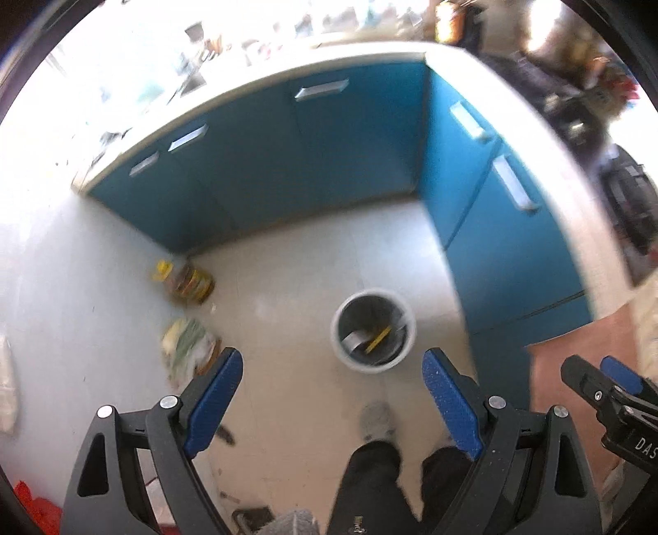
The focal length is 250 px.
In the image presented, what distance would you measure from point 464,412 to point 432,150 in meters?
0.825

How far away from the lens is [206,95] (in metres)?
0.464

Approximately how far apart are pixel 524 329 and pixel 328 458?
86.1 cm

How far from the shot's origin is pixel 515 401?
46.1 centimetres

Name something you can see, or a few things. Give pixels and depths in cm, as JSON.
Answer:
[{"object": "white round trash bin", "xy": [373, 330], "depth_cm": 85.1}, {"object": "oil bottle", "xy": [187, 282], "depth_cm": 96.4}]

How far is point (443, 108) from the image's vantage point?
0.504 metres

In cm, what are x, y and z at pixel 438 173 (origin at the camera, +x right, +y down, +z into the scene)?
(35.3, -33.6, 71.9)

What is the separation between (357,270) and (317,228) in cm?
28.2

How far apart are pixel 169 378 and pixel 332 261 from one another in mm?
894

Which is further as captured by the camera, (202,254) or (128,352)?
(202,254)

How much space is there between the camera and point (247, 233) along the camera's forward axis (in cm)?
119.7

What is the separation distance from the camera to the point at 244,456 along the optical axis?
86.4 centimetres

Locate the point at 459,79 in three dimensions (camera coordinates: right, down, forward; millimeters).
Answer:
(283, -434, 368)

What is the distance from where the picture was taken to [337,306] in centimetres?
102.7

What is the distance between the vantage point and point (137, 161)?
0.550m

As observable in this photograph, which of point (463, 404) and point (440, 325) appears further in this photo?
point (440, 325)

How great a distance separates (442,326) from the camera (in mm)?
933

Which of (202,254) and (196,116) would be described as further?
(202,254)
